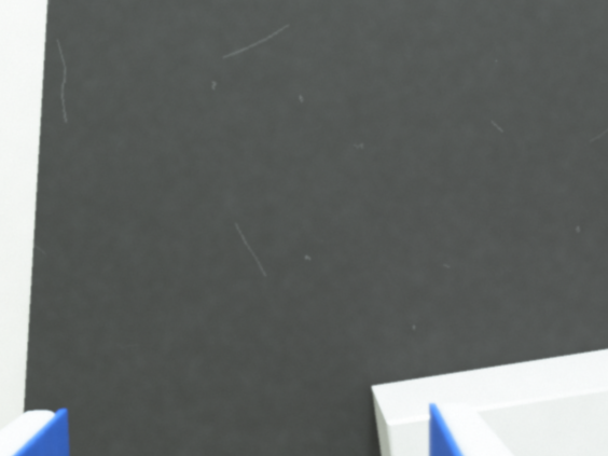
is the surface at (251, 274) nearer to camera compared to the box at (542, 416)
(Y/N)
N.
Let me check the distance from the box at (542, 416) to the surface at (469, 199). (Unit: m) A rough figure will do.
About 0.07 m.
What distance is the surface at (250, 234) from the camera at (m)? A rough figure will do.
Depth: 0.22 m.
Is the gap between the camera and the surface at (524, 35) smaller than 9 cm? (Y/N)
N.
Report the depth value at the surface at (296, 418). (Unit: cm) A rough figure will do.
The camera is 22 cm from the surface at (296, 418).
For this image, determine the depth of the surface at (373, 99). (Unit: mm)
Estimated at 215 mm.
